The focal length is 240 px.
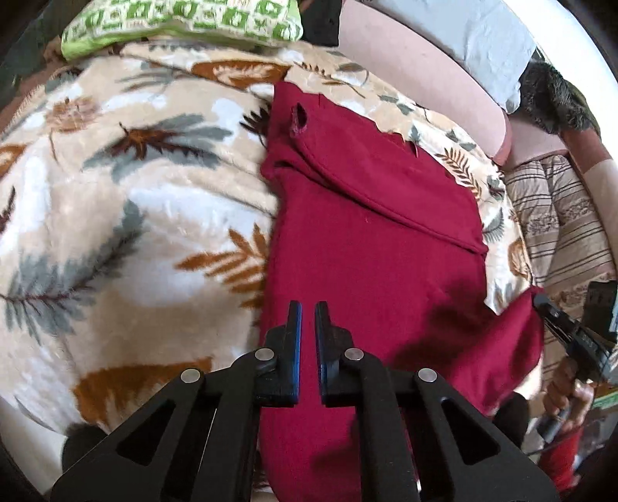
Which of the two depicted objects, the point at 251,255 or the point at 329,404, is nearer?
the point at 329,404

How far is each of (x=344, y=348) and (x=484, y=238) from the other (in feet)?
1.53

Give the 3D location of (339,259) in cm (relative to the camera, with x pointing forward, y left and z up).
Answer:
(21.6, -3.1, -0.5)

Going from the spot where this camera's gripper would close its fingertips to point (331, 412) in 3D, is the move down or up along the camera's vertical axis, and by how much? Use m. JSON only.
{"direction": "down", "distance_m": 0.094}

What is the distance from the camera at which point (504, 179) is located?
1.917ft

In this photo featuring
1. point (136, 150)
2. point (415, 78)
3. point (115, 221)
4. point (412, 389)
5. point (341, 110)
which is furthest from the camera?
point (415, 78)

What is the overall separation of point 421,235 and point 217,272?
0.802 ft

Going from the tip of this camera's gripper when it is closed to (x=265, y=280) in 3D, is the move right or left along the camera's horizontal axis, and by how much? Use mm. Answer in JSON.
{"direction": "left", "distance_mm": 33}

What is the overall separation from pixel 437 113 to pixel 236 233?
591 mm

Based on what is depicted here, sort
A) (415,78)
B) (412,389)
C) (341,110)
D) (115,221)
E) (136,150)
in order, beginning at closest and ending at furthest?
1. (412,389)
2. (115,221)
3. (136,150)
4. (341,110)
5. (415,78)

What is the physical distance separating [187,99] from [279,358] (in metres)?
0.32

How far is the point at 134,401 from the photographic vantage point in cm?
11.3

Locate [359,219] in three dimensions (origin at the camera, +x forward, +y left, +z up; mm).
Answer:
(246, -56, 35)

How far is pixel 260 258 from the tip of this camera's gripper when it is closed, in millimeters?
81

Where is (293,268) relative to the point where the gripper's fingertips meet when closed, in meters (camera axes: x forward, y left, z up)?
(0.063, 0.010, 0.022)

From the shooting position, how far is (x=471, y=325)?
0.26 m

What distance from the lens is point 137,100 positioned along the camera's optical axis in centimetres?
20.9

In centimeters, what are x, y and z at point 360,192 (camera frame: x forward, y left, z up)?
(24.9, -5.9, 6.7)

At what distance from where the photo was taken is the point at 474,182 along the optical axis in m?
0.46

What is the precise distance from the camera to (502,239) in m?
0.43

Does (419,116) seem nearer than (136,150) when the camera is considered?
No

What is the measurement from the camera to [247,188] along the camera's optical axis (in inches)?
8.32

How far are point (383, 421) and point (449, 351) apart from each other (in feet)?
0.79

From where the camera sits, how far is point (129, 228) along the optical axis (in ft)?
0.52

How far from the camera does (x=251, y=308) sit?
17.8cm

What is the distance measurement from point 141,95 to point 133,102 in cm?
2.0
